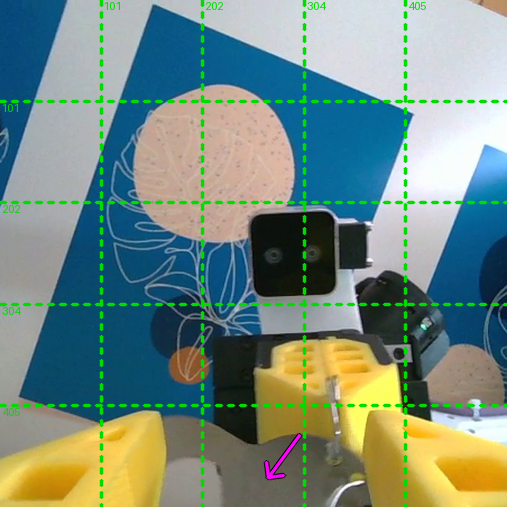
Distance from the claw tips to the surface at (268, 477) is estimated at two inches.
